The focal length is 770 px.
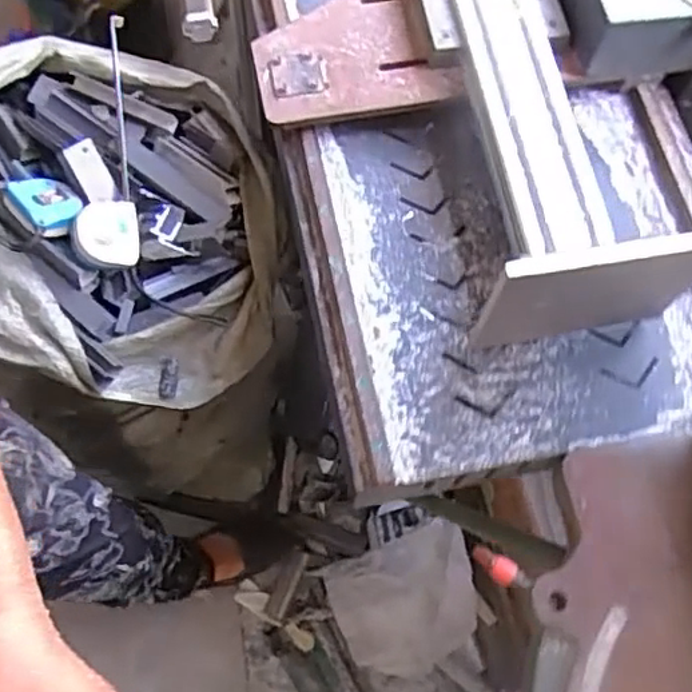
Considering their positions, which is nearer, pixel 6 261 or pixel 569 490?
pixel 569 490

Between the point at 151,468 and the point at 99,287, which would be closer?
the point at 99,287

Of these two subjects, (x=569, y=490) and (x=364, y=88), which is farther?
(x=364, y=88)

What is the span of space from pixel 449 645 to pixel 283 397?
0.499 metres

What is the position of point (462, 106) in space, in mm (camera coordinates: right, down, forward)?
(117, -241, 777)

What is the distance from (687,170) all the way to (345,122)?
0.360 m

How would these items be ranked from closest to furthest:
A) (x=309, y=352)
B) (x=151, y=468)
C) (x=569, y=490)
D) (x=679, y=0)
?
(x=569, y=490) < (x=679, y=0) < (x=151, y=468) < (x=309, y=352)

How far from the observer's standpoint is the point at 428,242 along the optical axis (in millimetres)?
770

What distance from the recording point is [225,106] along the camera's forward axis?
3.022 feet

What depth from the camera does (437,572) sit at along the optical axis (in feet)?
3.965

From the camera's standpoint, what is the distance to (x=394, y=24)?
0.827m

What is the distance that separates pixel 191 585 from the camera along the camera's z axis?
47.59 inches

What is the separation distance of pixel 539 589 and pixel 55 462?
437mm

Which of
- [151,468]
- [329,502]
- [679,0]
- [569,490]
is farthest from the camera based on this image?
[329,502]

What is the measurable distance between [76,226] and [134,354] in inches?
5.80

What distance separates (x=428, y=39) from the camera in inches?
31.56

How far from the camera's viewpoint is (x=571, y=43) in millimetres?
793

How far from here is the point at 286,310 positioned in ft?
4.822

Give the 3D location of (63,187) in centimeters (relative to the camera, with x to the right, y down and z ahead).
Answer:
(-30.2, -16.9, 82.6)

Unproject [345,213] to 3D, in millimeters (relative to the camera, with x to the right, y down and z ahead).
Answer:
(-1, -133, 776)

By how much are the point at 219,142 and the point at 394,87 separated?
0.224 meters

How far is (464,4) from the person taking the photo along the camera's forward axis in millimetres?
829

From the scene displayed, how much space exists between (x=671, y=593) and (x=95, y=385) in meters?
0.573
